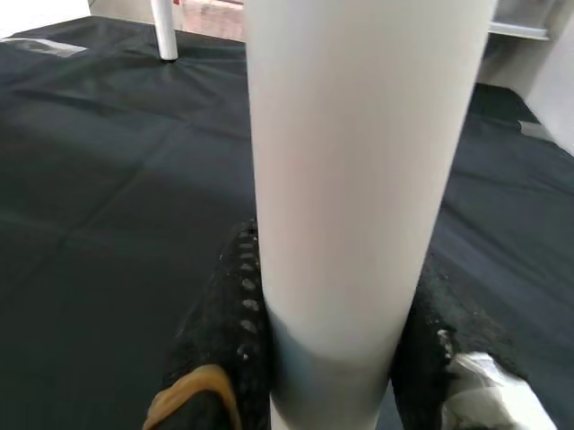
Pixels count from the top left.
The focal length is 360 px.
Please tell me the depth of point [404, 183] as seen from the camera.

0.054 meters

Please tell me the depth of point [172, 178] as seen from the camera.

0.309 meters

Please tell me the depth of point [552, 35] as seen from the camera.

0.539 meters

Please tell me the depth of point [99, 184] as seen from the camera.

0.292 meters

Please tell me the depth of point [163, 184] as seen from the camera.

0.302 meters

Please tell me the depth of point [201, 66] as seen from the camera.

0.537 meters

How far does the camera sit from point [73, 55]?

0.512 meters

